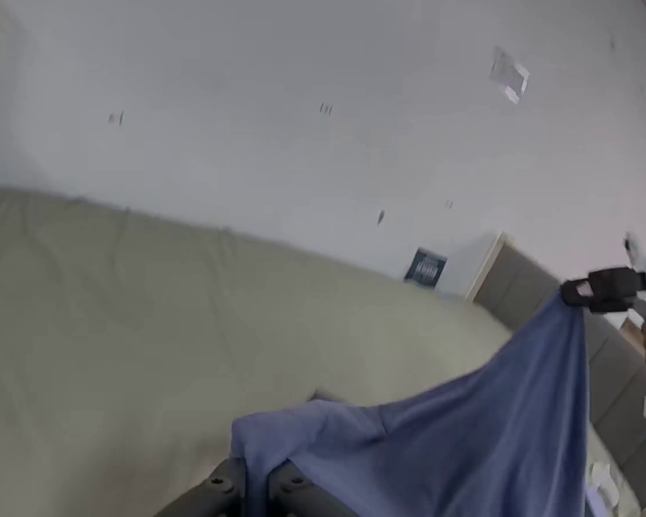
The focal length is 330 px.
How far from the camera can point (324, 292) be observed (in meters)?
0.869

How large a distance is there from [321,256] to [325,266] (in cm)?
9.1

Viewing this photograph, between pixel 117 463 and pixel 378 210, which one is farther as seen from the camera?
pixel 378 210

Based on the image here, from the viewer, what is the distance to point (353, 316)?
0.811 metres

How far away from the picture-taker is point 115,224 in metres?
0.792

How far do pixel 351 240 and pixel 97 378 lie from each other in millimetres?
1039

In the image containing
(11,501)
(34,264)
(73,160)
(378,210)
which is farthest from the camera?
(378,210)

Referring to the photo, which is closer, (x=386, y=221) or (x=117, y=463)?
(x=117, y=463)

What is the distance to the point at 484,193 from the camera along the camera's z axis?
1.349m

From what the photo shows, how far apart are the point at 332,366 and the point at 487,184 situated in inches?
45.66

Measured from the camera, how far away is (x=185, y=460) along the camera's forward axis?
0.966 ft

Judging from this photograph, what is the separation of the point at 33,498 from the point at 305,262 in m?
0.925

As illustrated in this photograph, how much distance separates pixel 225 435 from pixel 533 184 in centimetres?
165.8

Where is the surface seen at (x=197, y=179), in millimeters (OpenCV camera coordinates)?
(-400, -272, 1025)

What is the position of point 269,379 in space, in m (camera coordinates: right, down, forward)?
(-0.079, 0.186, 0.477)

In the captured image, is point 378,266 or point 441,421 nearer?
point 441,421

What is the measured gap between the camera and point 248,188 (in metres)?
1.085

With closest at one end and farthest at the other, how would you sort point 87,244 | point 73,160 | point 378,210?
point 87,244
point 73,160
point 378,210

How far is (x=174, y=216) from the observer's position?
41.15 inches

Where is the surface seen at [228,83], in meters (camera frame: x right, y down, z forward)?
(-0.268, -0.567, 0.938)

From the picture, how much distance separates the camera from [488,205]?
137.6cm

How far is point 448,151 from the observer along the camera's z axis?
1.233 m

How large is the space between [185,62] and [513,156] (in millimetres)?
1332
